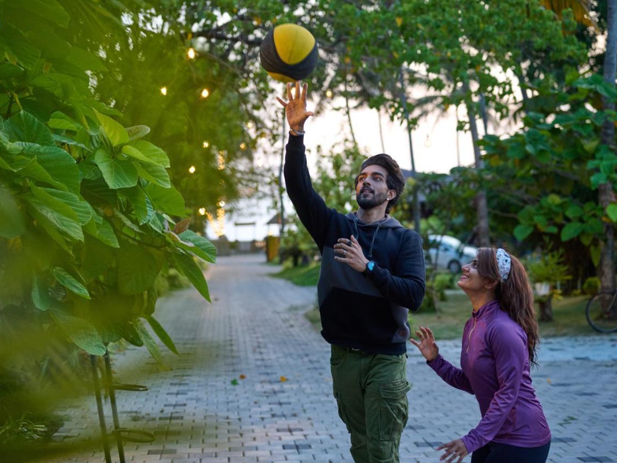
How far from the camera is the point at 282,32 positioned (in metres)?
3.85

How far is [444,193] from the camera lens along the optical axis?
15453mm

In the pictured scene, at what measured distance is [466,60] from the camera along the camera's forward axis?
11.1 meters

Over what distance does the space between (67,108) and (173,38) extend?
235 centimetres

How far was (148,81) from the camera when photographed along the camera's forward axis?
3192 millimetres

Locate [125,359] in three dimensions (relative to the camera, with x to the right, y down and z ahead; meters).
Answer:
(-0.88, 0.61, 3.68)

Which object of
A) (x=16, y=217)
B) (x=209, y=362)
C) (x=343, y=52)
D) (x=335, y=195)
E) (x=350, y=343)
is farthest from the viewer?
(x=335, y=195)

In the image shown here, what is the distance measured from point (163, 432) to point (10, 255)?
3714mm

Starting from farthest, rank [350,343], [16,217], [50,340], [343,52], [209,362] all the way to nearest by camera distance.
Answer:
[343,52], [209,362], [350,343], [50,340], [16,217]

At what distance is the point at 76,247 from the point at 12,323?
49cm

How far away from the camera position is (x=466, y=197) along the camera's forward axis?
15364mm

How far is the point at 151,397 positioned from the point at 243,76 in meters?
6.72

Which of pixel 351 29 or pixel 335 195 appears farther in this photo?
pixel 335 195

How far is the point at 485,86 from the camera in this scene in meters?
11.2

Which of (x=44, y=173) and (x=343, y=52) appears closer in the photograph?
(x=44, y=173)

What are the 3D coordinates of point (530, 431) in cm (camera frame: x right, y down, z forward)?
(91, 82, 313)

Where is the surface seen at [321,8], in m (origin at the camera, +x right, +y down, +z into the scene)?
(0.19, -3.25, 11.17)

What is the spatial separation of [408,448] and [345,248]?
3195 millimetres

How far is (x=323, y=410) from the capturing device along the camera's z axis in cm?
749

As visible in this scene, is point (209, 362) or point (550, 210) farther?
point (550, 210)

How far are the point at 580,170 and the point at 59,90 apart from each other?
11412mm

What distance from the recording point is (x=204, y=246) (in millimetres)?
3444

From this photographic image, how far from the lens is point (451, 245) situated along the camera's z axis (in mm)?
32021
